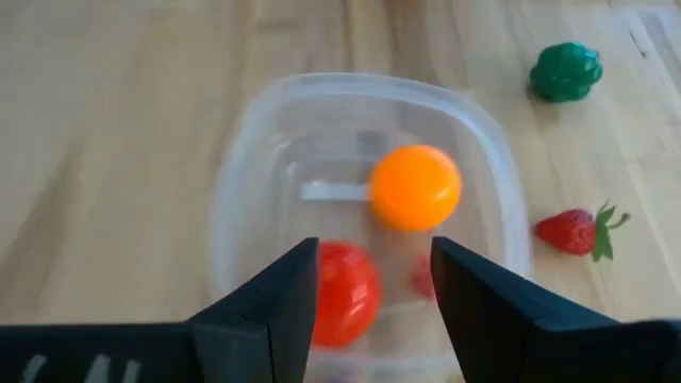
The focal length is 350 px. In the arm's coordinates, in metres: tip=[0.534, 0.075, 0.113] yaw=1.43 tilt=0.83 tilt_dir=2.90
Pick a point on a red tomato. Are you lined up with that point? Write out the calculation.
Red tomato: pixel (343, 293)
Spot straight below the gripper: (355, 293)
Error right in the image ≈ -0.006 m
Error up in the image ≈ -0.001 m
Image right, in the arm's axes = (cos(yaw), sin(yaw)) = (cos(1.43), sin(1.43)) = (0.140, 0.990)
Image up, in the arm's axes = (-sin(yaw), cos(yaw)) = (-0.990, 0.140)
Move = error right * image right + error up * image up = -0.006 * (0.140, 0.990) + (-0.001) * (-0.990, 0.140) = (0.000, -0.006) m
New position = tip + move = (0.534, 0.075) + (0.000, -0.006) = (0.534, 0.069) m
Length of the move = sqrt(0.000^2 + (-0.006)^2) = 0.006 m
Lined up (within 0.02 m)? 0.006 < 0.02, so yes
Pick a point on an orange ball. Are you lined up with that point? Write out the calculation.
Orange ball: pixel (415, 188)
Spot straight below the gripper: (355, 293)
Error right in the image ≈ 0.036 m
Error up in the image ≈ 0.060 m
Image right, in the arm's axes = (cos(yaw), sin(yaw)) = (cos(1.43), sin(1.43)) = (0.140, 0.990)
Image up, in the arm's axes = (-sin(yaw), cos(yaw)) = (-0.990, 0.140)
Move = error right * image right + error up * image up = 0.036 * (0.140, 0.990) + 0.060 * (-0.990, 0.140) = (-0.054, 0.044) m
New position = tip + move = (0.534, 0.075) + (-0.054, 0.044) = (0.480, 0.119) m
Length of the move = sqrt((-0.054)^2 + 0.044^2) = 0.070 m
Lined up (within 0.02 m)? 0.070 >= 0.02, so no
